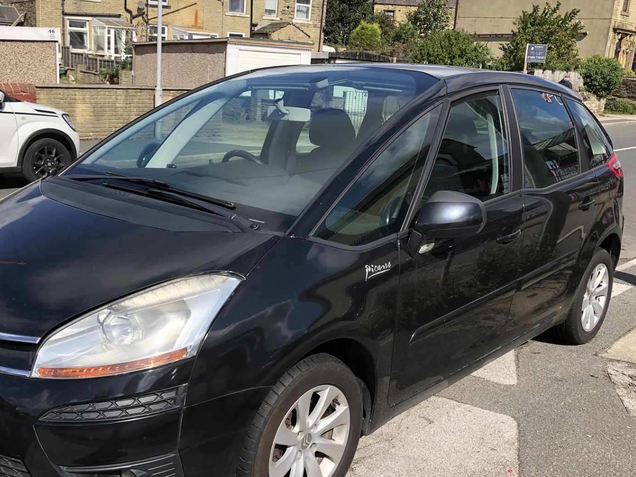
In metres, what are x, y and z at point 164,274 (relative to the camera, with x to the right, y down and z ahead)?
(-0.54, 0.12, 2.46)

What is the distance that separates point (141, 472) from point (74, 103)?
13.9 metres

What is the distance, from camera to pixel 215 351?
2325 mm

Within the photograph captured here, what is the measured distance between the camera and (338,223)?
2863 millimetres

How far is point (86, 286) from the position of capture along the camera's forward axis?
2.42 m

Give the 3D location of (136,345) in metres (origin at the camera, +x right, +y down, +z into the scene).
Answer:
(-0.59, 0.35, 2.29)

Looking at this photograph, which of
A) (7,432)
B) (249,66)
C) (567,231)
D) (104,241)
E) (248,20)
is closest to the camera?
(7,432)

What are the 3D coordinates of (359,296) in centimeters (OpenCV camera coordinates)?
(16, 23, 280)

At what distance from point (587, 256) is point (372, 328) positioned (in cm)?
239

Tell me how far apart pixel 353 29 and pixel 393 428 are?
71801mm

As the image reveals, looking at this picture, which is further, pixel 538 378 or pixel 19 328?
pixel 538 378

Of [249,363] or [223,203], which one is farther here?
[223,203]

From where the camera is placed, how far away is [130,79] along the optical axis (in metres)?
28.1

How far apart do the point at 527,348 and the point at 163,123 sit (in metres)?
2.94

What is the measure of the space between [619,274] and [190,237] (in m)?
5.72

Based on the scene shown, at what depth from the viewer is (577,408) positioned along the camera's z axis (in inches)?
164

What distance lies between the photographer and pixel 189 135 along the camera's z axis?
12.9 ft

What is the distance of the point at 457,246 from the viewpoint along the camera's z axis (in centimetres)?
332

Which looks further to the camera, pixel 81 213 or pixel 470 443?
pixel 470 443

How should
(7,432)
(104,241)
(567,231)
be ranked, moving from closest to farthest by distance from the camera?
1. (7,432)
2. (104,241)
3. (567,231)

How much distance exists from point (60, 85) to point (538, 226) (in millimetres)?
13069

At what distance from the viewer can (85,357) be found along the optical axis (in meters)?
2.25

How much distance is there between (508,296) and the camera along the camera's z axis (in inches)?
150
